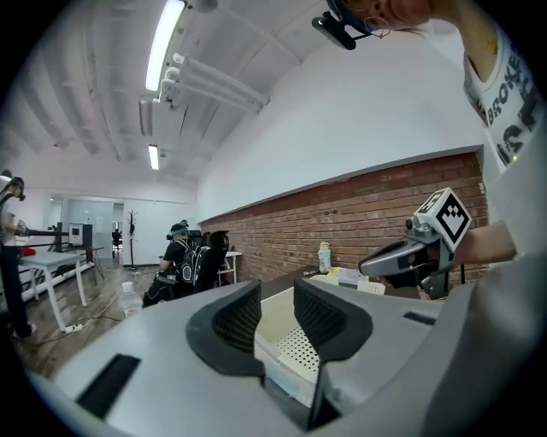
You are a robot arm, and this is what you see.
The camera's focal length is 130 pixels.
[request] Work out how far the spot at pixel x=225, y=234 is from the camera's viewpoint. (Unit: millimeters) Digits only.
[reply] 1268
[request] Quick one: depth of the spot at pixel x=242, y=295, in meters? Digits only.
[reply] 0.078
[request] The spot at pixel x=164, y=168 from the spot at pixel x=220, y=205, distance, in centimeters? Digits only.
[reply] 327.4
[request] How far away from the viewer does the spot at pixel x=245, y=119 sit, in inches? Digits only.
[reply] 75.7
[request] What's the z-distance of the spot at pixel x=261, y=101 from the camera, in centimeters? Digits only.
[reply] 143.3
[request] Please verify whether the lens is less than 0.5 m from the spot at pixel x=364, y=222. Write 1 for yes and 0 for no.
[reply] 0
